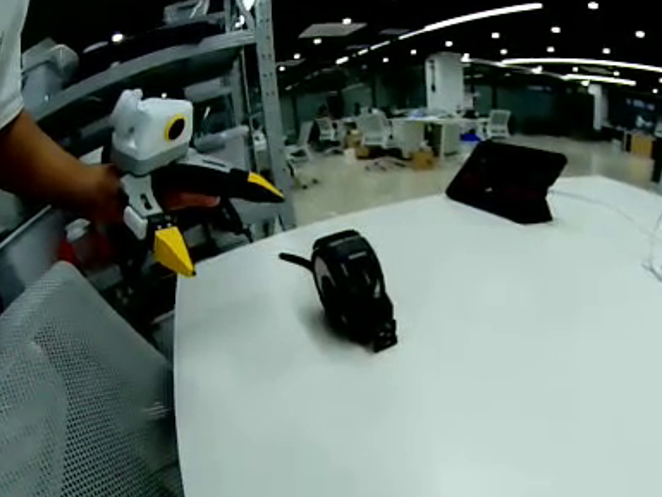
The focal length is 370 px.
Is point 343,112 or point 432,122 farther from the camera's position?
point 343,112

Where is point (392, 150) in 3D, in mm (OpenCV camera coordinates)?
(748, -1301, 4618)

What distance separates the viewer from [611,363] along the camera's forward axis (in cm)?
22.0

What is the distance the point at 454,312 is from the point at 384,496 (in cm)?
20.1

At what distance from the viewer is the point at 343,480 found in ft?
0.609

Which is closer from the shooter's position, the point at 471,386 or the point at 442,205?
the point at 471,386

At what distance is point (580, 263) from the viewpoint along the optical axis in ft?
1.253

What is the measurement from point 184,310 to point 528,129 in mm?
5975

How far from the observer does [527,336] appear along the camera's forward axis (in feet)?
0.903

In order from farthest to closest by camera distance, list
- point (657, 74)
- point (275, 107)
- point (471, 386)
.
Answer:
point (657, 74) > point (275, 107) > point (471, 386)

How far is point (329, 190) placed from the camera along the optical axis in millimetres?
3688

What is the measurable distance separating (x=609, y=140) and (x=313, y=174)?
4530mm

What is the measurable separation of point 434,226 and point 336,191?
10.041 ft

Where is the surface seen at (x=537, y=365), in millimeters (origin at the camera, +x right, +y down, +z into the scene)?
(160, 88, 240)

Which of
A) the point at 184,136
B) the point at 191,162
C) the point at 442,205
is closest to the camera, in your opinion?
the point at 184,136

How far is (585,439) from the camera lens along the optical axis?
166 mm

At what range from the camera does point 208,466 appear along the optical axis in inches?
8.33

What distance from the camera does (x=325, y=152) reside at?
5.478 meters

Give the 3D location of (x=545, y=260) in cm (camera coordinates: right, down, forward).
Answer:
(26.6, 0.5, 40.1)

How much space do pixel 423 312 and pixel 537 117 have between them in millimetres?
6035

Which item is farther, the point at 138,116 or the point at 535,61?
the point at 535,61

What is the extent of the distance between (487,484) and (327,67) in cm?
624.0

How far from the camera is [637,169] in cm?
333.0
